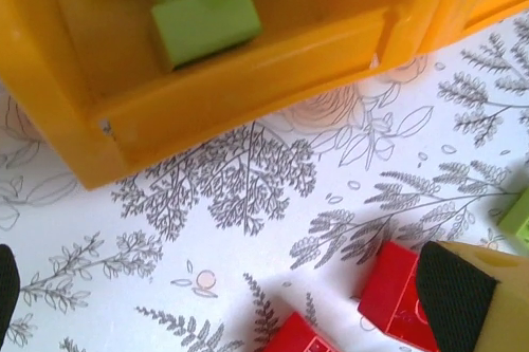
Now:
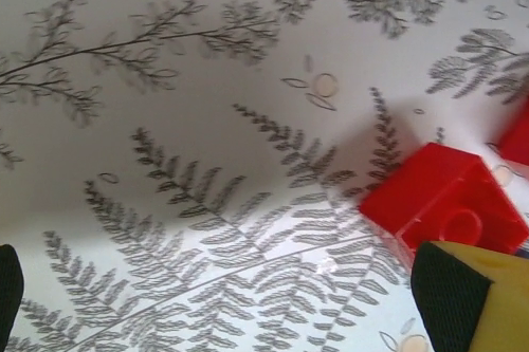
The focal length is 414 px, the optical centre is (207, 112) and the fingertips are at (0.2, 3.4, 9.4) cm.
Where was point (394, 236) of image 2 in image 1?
out of view
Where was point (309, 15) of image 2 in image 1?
[184, 231]
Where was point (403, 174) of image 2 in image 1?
[277, 340]
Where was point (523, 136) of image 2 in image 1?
[373, 291]
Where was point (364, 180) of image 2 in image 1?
[252, 346]
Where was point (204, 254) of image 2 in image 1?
out of view
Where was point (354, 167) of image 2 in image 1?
[242, 337]
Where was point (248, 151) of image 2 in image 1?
[152, 341]
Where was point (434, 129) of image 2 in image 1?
[303, 295]
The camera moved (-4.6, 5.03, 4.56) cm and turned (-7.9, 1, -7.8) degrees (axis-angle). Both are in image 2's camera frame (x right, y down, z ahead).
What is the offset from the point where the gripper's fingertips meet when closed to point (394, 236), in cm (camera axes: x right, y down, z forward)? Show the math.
In image 1: out of view, so can't triangulate
Estimated depth ≈ 10.8 cm
Right of the camera = (x − centre x) × depth ÷ focal length = (394 − 207) × 10.8 ÷ 414 = 4.9 cm
Down from the camera = (y − centre y) × depth ÷ focal length = (236 − 112) × 10.8 ÷ 414 = 3.2 cm
Offset = (right, down, depth) − fingertips = (4.9, 3.2, 10.8) − (0.2, 3.4, 9.4) = (4.7, -0.2, 1.4) cm
Would the fingertips close on that exact spot? maybe
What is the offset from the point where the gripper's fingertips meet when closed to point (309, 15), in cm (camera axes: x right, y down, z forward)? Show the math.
In image 1: (184, 231)
Lens distortion: small
Corrected for the turn = (184, 231) rotated by (7.9, -1, 7.8) degrees = (166, 167)
Shift in y = 167 − 15 = 152 px
Pixels from centre = 167 − 112 = 55 px
Depth = (focal length × move down − pixels from centre × move ahead) ÷ shift = (414 × 5.03 − 55 × 4.56) ÷ 152 = (2082.42 − 250.8) ÷ 152 = 1831.62 ÷ 152 = 12.1 cm
Right of the camera = (x − centre x) × depth ÷ focal length = (309 − 207) × 12.1 ÷ 414 = 3.0 cm
Down from the camera = (y − centre y) × depth ÷ focal length = (15 − 112) × 12.1 ÷ 414 = -2.8 cm
Offset = (right, down, depth) − fingertips = (3.0, -2.8, 12.1) − (0.2, 3.4, 9.4) = (2.8, -6.2, 2.7) cm
Would the fingertips close on that exact spot? no
